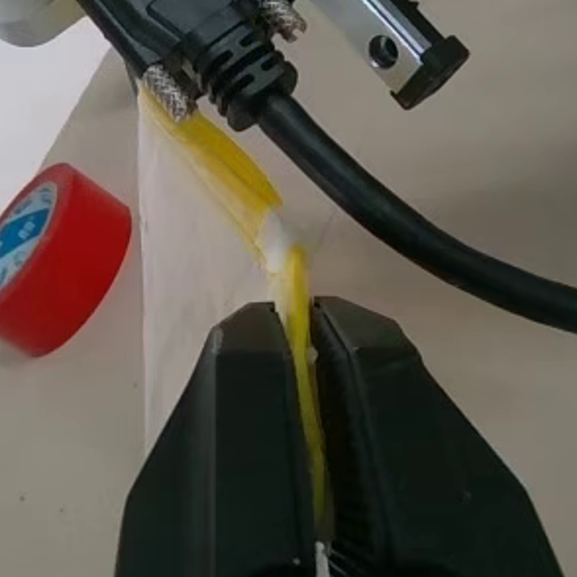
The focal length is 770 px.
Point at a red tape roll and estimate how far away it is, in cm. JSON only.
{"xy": [44, 271], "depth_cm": 43.4}
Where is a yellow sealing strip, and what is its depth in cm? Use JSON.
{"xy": [216, 159], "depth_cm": 12.5}
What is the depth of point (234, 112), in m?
0.098
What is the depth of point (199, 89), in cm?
10.0
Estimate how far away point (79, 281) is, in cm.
44.3
